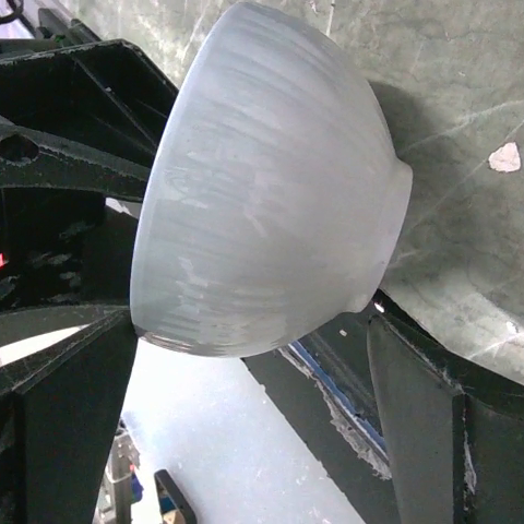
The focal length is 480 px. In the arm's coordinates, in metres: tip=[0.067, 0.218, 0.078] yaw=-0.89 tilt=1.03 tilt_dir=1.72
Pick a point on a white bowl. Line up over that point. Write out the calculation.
White bowl: pixel (277, 197)
Where the gripper would land: (406, 265)
Error right in the image ≈ 0.019 m (measured in the arm's xy plane; from this camera angle, the point appears left of the landing spot)
Error up in the image ≈ 0.045 m
Image right, in the arm's axes = (cos(yaw), sin(yaw)) = (cos(-0.89), sin(-0.89)) = (0.629, -0.777)
Image up, in the arm's axes = (-sin(yaw), cos(yaw)) = (0.777, 0.629)
Move = error right · image right + error up · image up = 0.019 · (0.629, -0.777) + 0.045 · (0.777, 0.629) = (0.047, 0.014) m
New position = tip + move = (0.067, 0.218) + (0.047, 0.014) = (0.114, 0.232) m
Length of the move = √(0.047² + 0.014²) = 0.049 m
Lined up before the move (within 0.02 m)? 0.049 ≥ 0.02, so no
